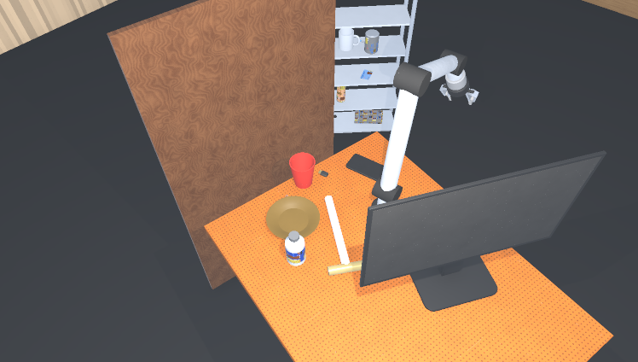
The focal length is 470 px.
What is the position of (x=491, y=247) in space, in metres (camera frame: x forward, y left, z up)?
(1.273, -0.465, -0.178)

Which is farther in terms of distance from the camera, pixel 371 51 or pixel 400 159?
pixel 371 51

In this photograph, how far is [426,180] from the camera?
159.3 cm

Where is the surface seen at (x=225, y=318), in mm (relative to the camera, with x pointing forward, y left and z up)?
(2208, 442, -652)

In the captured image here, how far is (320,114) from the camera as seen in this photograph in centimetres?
194.1

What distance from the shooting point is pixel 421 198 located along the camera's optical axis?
0.997 meters

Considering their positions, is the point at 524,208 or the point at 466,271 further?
the point at 466,271

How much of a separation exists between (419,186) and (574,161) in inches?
22.62

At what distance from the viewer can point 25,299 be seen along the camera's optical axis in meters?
2.284

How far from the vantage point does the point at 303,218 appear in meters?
1.494

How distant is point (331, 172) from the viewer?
1.621 m

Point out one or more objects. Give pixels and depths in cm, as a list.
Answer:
- plate (292, 217): 149.9 cm
- bottle (295, 248): 132.4 cm
- hammer (339, 243): 140.9 cm
- monitor (468, 229): 115.9 cm

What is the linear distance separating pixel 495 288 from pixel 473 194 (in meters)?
0.423

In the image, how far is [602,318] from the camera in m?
2.193

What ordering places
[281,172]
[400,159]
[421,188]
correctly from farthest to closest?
[281,172] → [421,188] → [400,159]

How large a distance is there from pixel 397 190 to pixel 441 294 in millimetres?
317

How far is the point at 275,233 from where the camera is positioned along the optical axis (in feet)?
4.725

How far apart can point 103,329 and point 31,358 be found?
0.320 m
